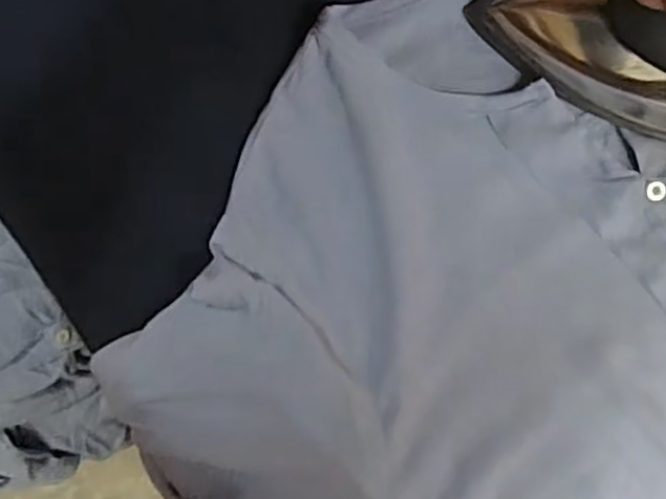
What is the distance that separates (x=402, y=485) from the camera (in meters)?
0.356

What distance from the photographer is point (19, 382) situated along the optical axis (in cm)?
62.7

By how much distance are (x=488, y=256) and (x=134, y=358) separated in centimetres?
17.4

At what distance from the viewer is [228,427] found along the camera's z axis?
0.349 meters

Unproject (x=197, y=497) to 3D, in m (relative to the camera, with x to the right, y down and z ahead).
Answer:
(-0.061, 0.116, 0.359)

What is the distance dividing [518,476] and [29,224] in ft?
0.892

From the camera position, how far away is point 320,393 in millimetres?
350

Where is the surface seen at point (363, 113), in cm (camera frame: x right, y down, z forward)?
(1.6, -6.7, 34.1)

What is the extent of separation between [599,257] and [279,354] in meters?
0.170

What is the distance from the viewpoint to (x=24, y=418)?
65.8 centimetres

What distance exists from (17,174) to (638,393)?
33.1 centimetres

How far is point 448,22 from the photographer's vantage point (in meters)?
0.351

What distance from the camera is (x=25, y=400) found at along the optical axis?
0.644m

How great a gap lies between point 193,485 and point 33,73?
21.2cm

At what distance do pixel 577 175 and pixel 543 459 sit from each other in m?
0.147

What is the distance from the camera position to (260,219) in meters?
0.347

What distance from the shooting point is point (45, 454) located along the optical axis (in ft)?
2.331

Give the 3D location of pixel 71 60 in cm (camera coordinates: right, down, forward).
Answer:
(-12.6, -9.4, 35.6)
